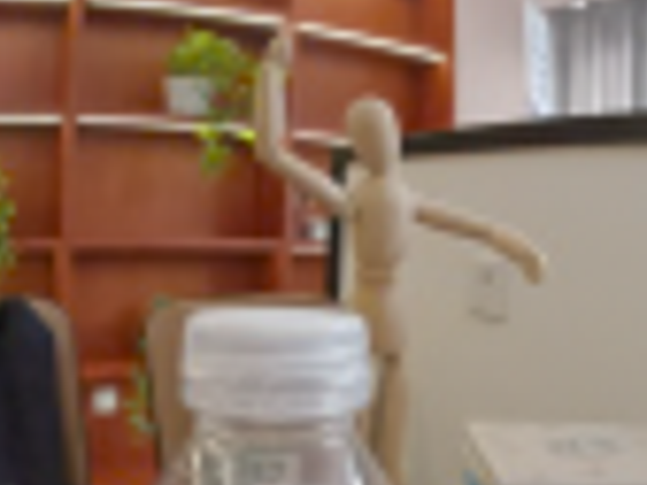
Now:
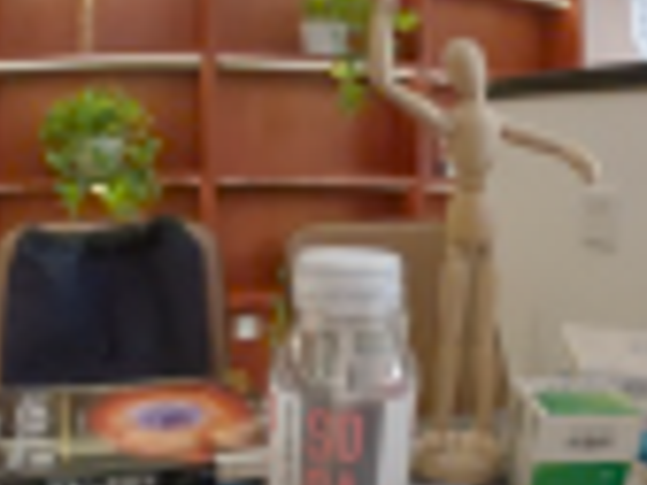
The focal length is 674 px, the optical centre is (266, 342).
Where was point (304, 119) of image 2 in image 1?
[165, 181]
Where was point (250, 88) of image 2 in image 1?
[110, 149]
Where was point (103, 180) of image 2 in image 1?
out of view
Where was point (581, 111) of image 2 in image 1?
[476, 175]
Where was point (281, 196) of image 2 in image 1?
[141, 261]
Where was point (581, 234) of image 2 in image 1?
[467, 304]
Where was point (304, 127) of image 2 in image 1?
[165, 189]
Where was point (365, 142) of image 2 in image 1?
[227, 205]
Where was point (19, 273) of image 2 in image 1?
out of view
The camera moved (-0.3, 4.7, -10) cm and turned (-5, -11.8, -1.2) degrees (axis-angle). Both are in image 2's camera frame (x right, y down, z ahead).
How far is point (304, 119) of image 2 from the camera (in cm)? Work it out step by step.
Match in image 1: (165, 181)
Lens distortion: too large to triangulate
Depth by eye ~ 254.7 cm
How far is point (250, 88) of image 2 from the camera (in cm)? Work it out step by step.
Match in image 1: (110, 149)
Lens distortion: too large to triangulate
Depth by eye ~ 246.7 cm
